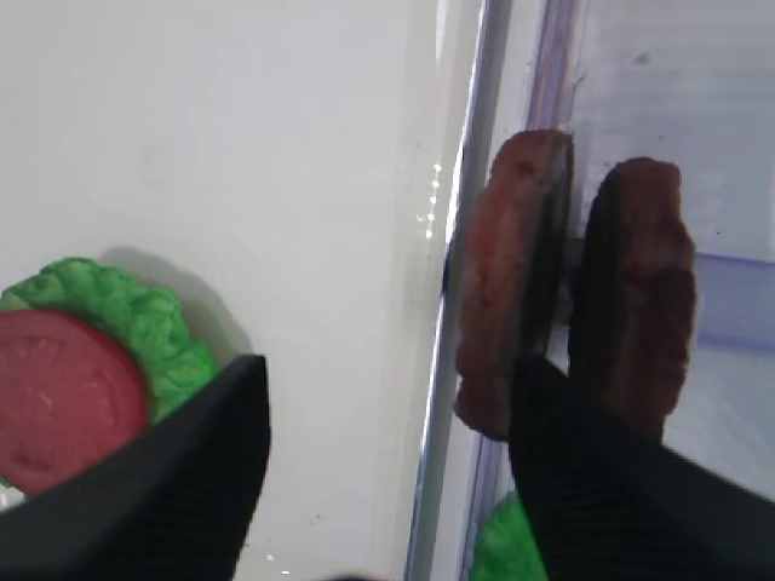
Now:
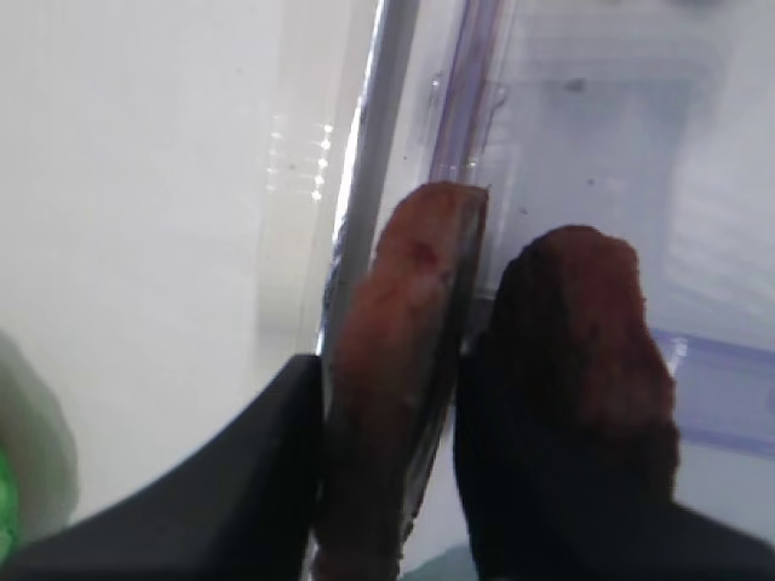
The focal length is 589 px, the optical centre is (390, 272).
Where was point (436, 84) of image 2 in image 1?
[527, 69]
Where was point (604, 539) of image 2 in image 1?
on the gripper
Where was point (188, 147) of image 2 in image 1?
[340, 137]
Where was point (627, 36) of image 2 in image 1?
[682, 16]
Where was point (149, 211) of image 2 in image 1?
[313, 188]
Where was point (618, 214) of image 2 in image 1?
[687, 160]
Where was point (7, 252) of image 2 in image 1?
[214, 226]
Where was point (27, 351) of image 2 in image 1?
[227, 300]
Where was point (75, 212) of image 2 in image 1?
[261, 193]
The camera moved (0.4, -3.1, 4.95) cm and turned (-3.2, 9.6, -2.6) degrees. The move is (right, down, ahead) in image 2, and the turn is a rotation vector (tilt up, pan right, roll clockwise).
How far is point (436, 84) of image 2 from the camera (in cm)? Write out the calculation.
Match in image 1: (527, 69)
Lens distortion: small
Without the rotation = (527, 69) rotated by (3.2, -9.6, 2.6) degrees = (437, 41)
Shift in y = 41 - 84 = -43 px
Pixels from centre = 41 - 272 = -231 px
Depth = (focal length * move down - pixels from centre * move ahead) / shift = (589 * (-3.1) - (-231) * 4.95) / (-43) = (-1825.9 - (-1143.45)) / (-43) = -682.45 / (-43) = 15.9 cm
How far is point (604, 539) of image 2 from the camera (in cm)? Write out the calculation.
Match in image 1: it moves with the camera, so can't triangulate
Estimated depth: about 6.6 cm
